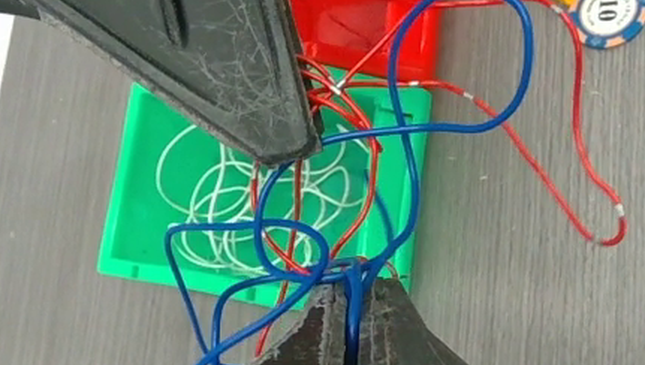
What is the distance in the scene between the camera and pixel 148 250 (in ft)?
1.314

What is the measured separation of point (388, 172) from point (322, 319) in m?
0.224

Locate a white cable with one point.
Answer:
[222,186]

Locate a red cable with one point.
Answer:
(579, 148)

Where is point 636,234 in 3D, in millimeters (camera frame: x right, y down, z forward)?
(146, 24, 289)

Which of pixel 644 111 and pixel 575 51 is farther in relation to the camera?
pixel 575 51

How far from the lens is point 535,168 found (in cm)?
32.5

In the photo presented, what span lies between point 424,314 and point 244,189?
0.152 m

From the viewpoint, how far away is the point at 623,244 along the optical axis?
0.291 metres

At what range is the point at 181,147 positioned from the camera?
1.379ft

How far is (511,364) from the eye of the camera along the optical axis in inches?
12.24

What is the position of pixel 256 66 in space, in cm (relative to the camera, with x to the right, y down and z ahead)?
(-1.4, -2.5, 14.5)

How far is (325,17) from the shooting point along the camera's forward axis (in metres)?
0.427

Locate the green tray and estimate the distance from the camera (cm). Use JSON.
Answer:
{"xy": [138, 244], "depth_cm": 39.8}

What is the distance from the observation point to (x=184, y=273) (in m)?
0.357

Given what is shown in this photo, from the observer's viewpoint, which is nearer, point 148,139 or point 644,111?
point 644,111

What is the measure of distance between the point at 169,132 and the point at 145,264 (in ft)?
0.297

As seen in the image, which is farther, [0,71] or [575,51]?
[0,71]

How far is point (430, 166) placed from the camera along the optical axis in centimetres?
36.2

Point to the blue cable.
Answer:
[352, 299]

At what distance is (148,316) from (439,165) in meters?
0.248
